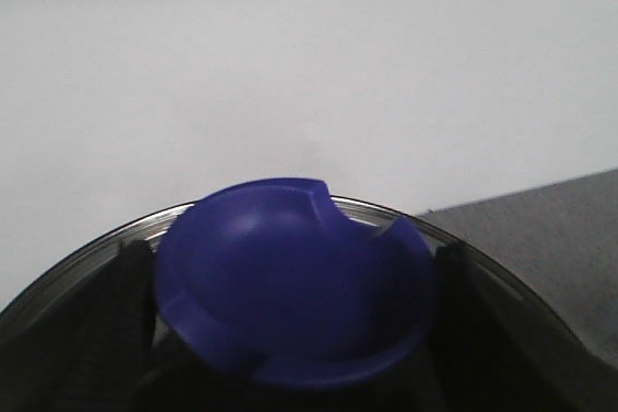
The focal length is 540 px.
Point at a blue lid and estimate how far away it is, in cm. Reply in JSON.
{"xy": [288, 293], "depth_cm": 12.0}
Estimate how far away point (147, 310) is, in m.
0.10
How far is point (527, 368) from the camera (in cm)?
7.4
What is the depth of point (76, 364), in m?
0.07
